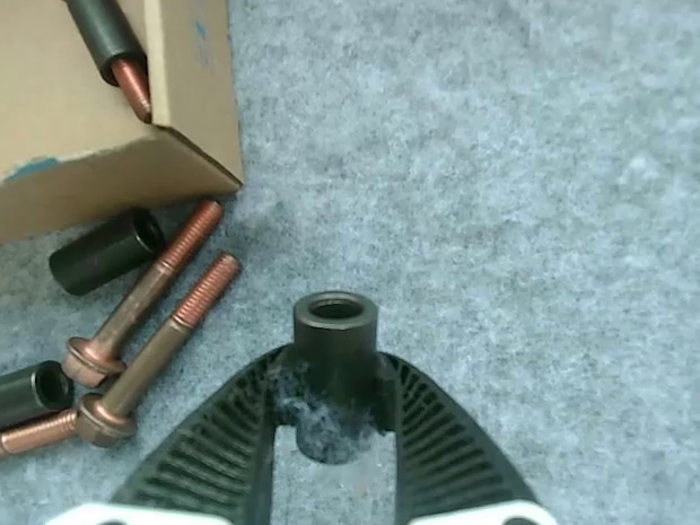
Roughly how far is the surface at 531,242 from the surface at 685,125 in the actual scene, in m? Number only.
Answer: 0.059
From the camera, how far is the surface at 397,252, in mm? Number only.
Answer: 168
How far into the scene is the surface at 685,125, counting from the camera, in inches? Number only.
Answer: 6.1
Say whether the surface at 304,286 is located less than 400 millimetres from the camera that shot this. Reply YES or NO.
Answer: YES.
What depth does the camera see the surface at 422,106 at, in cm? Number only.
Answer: 17.5
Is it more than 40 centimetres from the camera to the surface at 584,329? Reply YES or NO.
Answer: NO.
